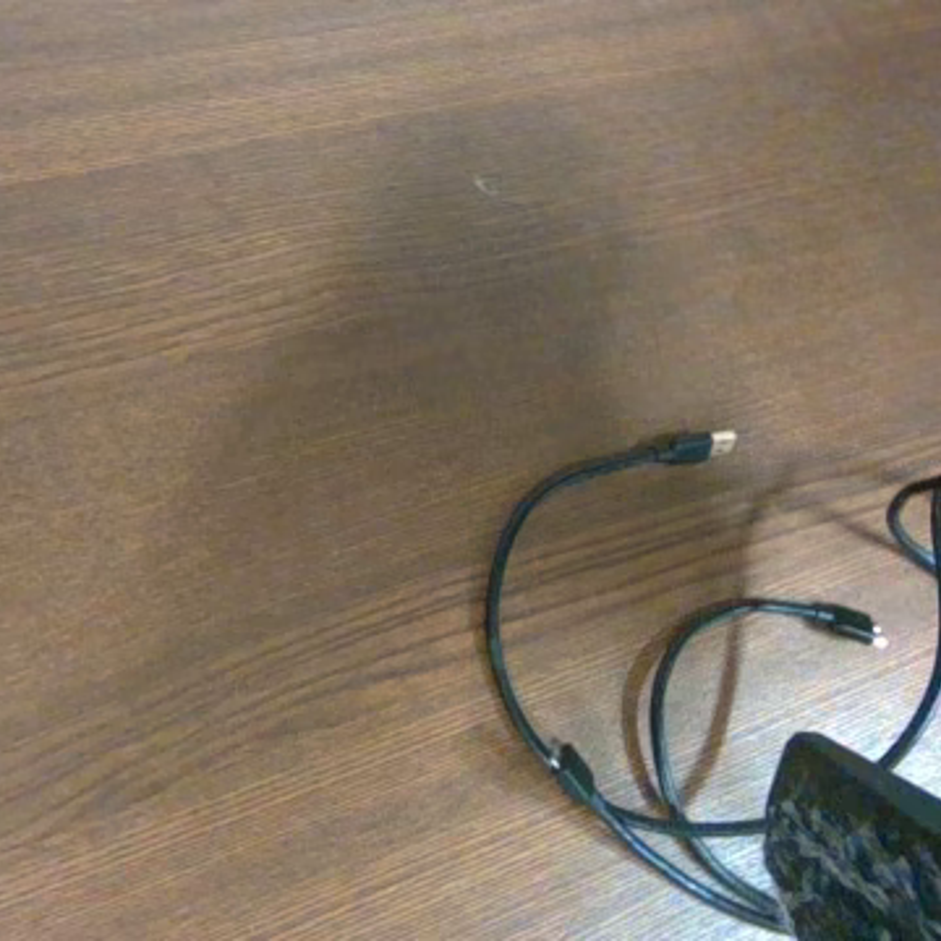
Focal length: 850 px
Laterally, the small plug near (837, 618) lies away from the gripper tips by 21.6 cm to the right.
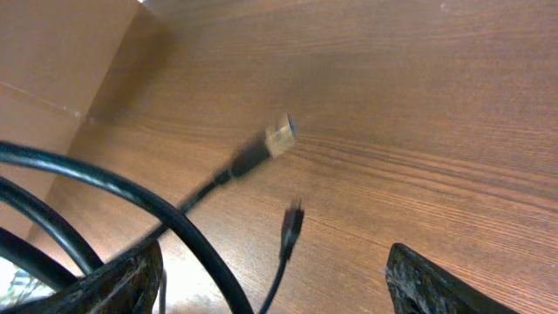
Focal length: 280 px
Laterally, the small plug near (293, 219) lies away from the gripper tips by 1.9 cm to the right.
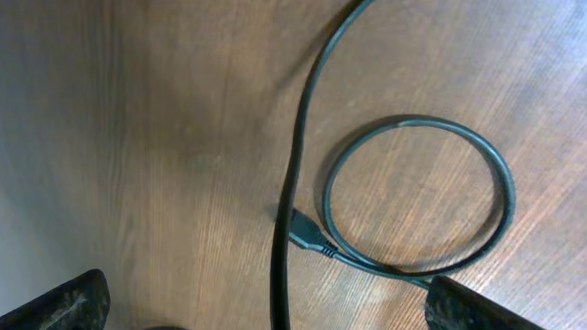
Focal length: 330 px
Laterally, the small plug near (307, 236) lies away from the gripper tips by 2.7 cm to the right.
